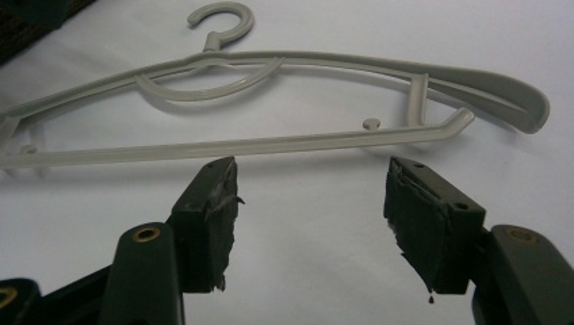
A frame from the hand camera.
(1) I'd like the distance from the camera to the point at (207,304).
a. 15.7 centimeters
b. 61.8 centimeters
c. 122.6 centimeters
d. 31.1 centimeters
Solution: a.
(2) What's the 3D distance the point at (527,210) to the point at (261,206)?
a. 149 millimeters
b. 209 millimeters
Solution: a.
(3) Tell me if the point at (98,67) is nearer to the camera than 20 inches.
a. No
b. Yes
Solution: b.
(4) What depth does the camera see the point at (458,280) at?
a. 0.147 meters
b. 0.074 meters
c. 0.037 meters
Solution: b.
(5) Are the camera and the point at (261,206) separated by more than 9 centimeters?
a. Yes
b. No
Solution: a.
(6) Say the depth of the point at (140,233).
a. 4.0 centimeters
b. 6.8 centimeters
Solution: b.
